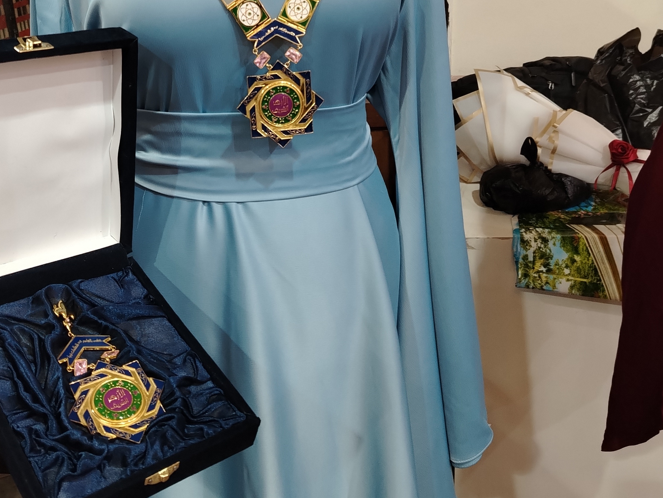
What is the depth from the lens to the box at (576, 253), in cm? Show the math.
Opposite edges: (512, 240), (623, 240)
Real size across the line of sight ≈ 22.1 cm
Apparent size = 623 − 512 = 111 px
Focal length ≈ 780 px
Depth = focal length × real size / apparent size = 780 × 22.1 / 111 = 155.3 cm
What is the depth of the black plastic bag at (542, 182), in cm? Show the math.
Opposite edges: (479, 184), (593, 184)
Real size across the line of sight ≈ 23.7 cm
Apparent size = 593 − 479 = 114 px
Depth = focal length × real size / apparent size = 780 × 23.7 / 114 = 162.2 cm
